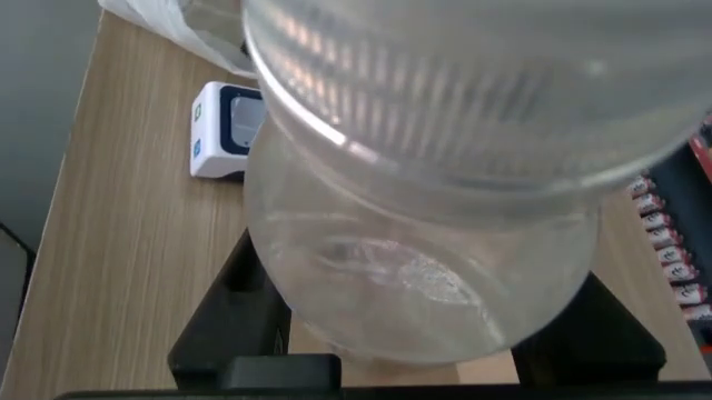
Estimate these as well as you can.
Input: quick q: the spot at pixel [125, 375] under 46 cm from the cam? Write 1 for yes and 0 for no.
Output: 1
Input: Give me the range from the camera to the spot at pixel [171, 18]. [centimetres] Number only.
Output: 38.7
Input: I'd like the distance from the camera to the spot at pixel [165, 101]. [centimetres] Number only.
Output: 41.2
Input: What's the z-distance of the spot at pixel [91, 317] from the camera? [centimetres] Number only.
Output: 30.3
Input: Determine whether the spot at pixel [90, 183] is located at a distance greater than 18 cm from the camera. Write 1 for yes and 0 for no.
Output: 1
